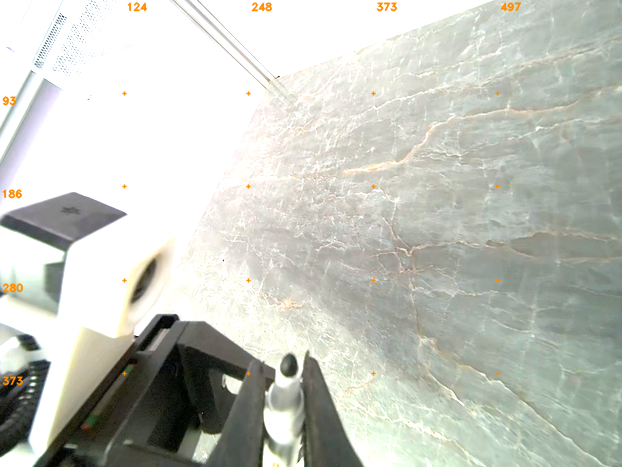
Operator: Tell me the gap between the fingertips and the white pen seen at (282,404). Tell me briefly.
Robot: Close to 1.9 centimetres.
